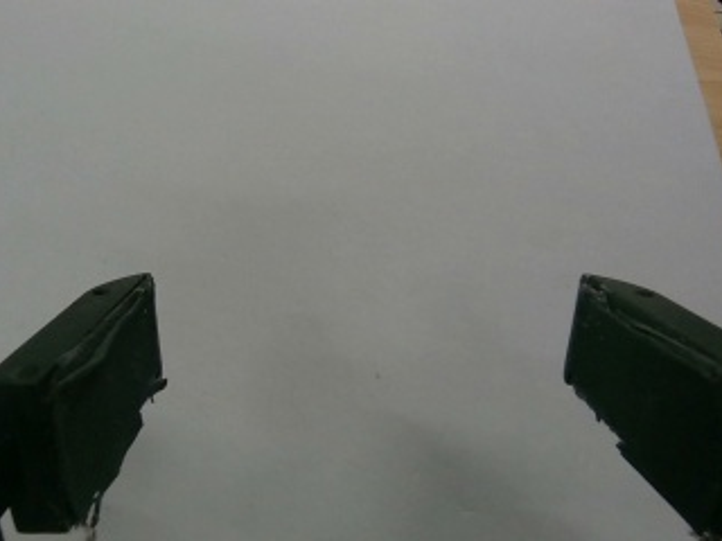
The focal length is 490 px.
Prompt: the depth at the point at (610, 510)?
Response: Roughly 13cm.

Prompt: Along the viewing direction, how far away is the point at (229, 242)?
Response: Looks like 16cm.

Prompt: How far apart, point to point, are the point at (341, 224) and the point at (364, 165)?
Response: roughly 3cm

